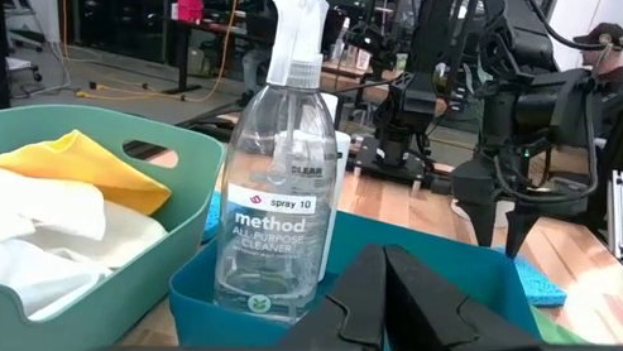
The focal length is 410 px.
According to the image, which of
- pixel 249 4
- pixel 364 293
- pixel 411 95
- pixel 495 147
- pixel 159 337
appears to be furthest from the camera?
pixel 249 4

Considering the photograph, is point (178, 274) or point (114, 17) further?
point (114, 17)

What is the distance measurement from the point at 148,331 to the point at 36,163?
0.147 metres

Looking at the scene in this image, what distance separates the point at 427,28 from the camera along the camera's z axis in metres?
0.641

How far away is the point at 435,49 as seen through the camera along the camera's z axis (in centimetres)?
65.1

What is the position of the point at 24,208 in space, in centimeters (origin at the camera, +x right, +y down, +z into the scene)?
(-18.8, 2.2, 28.5)

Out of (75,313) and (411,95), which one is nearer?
(75,313)

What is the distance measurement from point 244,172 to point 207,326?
0.329ft

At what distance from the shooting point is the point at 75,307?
0.754 ft

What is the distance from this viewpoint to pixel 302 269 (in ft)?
0.936

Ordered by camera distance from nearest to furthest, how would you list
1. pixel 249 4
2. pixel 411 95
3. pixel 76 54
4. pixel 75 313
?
pixel 75 313 < pixel 411 95 < pixel 249 4 < pixel 76 54

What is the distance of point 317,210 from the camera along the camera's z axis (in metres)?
0.270

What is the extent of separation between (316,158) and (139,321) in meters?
0.196

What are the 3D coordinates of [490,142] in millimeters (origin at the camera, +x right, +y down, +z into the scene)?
(211, -39, 465)

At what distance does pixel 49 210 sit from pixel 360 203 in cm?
40.8

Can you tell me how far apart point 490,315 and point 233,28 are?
5.073 m

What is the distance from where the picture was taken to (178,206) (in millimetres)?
409

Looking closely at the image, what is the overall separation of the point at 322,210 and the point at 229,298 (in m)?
0.092

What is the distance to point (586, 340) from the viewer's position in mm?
376

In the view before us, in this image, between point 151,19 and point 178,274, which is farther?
point 151,19

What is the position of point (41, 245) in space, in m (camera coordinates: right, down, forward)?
(-0.178, 0.047, 0.285)

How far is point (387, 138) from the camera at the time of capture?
721 millimetres

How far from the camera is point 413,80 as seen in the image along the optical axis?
0.669 m
